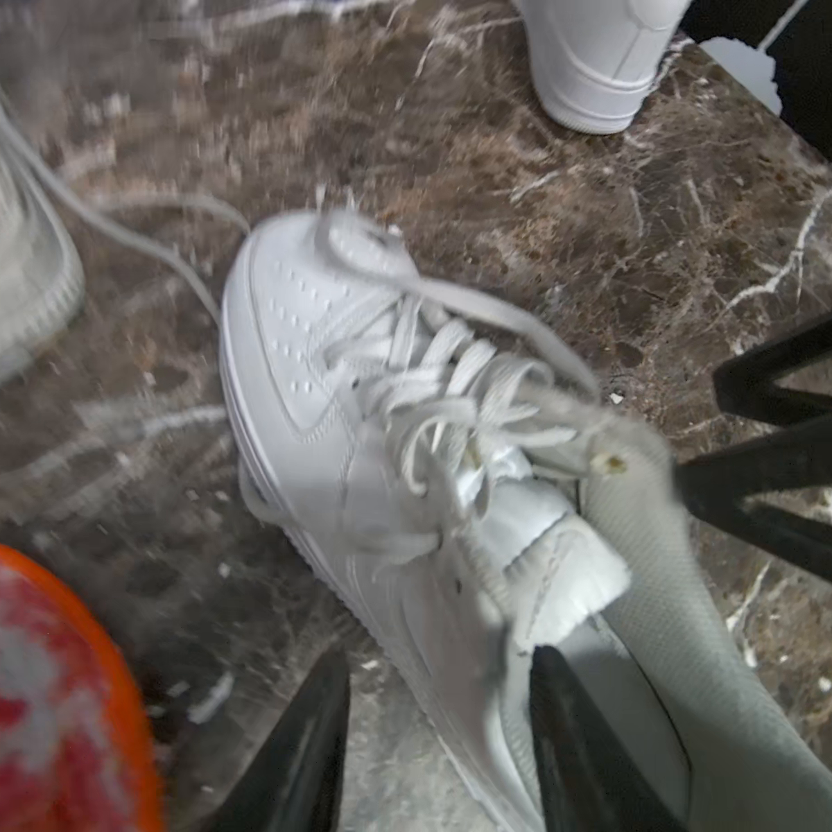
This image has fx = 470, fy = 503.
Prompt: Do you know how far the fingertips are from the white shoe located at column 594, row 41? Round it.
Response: 14 inches

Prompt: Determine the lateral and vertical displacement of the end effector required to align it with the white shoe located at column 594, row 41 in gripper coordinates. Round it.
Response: right by 4 inches, then up by 6 inches

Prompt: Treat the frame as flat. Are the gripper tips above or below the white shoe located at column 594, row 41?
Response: below

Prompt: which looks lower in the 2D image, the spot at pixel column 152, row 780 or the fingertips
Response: the spot at pixel column 152, row 780

